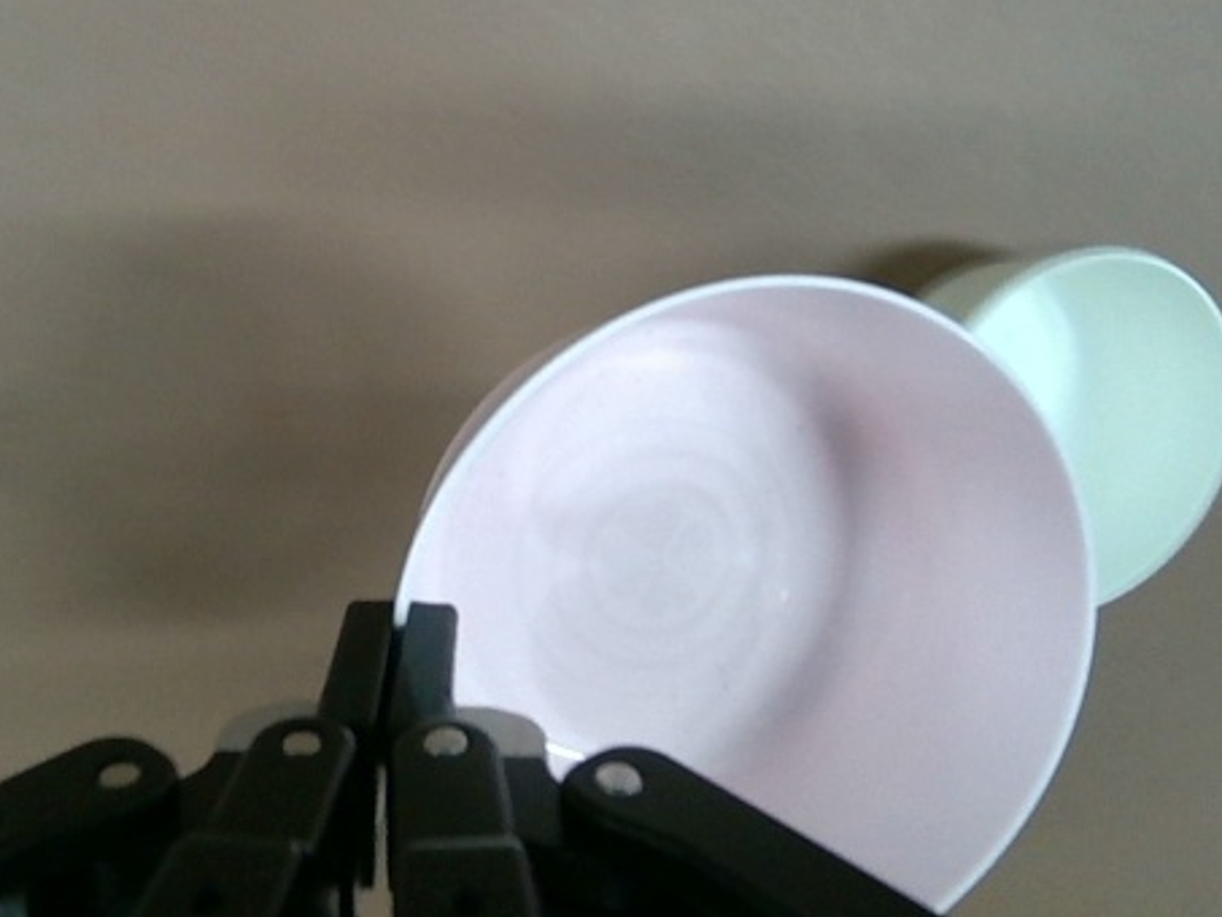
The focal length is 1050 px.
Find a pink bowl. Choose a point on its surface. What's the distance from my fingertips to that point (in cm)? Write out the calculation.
Where the fingertips would meet: at (398, 706), depth ≈ 16.4 cm
Pink bowl: at (759, 535), depth ≈ 19.5 cm
Forward = object depth − fingertip depth = 19.5 − 16.4 = 3.1 cm
Right of the fingertips ≈ 6.5 cm
Down from the fingertips ≈ -2.0 cm
Total distance = √(forward² + right² + down²) = √(3.1² + 6.5² + (-2.0)²) = 7.5 cm
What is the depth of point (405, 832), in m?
0.10
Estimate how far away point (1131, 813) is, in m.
0.39
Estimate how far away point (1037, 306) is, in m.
0.32
